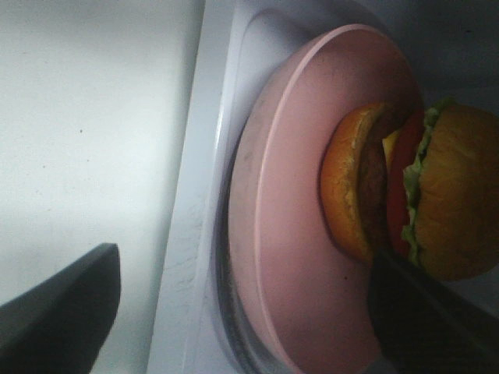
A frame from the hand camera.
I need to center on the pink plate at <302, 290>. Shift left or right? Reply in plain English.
Going by the photo, right.
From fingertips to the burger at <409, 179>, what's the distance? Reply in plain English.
I'd put it at 0.11 m.
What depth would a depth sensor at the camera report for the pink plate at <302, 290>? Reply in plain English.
0.23 m, roughly.
